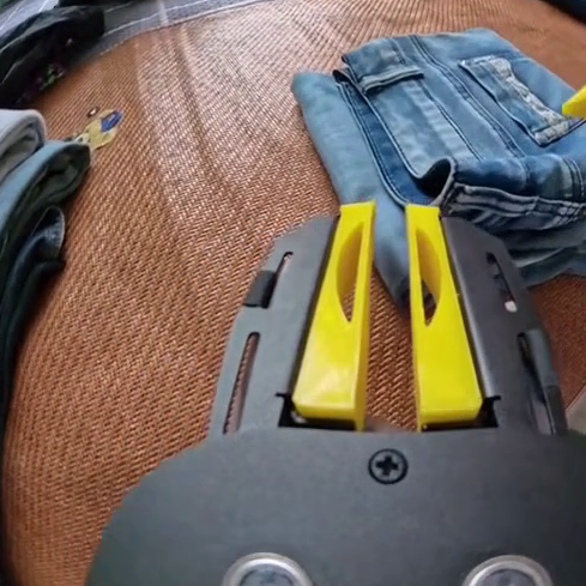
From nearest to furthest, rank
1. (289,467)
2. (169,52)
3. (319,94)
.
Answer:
(289,467)
(319,94)
(169,52)

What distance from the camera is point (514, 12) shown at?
38.6 centimetres

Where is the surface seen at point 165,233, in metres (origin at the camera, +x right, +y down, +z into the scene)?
(-0.104, -0.043, 0.268)

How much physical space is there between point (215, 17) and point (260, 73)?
225mm

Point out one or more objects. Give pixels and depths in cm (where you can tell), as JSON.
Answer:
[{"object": "brown woven bed mat", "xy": [175, 245], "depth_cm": 26.1}, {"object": "light blue denim jeans", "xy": [466, 131]}]

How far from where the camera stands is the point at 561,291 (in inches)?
8.21

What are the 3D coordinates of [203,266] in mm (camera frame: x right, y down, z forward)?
(-66, -17, 251)

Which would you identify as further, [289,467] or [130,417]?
[130,417]

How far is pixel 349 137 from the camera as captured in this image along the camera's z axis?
26.3 cm

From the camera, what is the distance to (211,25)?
1.390ft

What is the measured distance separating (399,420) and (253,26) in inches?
21.06

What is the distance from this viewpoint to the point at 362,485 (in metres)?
0.052

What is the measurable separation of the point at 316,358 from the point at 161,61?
0.487m

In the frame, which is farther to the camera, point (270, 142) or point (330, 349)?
point (270, 142)

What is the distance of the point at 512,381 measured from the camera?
0.062m

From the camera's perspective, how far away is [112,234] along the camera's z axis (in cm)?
27.5

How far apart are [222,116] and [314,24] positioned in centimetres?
24.6

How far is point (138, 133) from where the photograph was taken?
1.072 feet
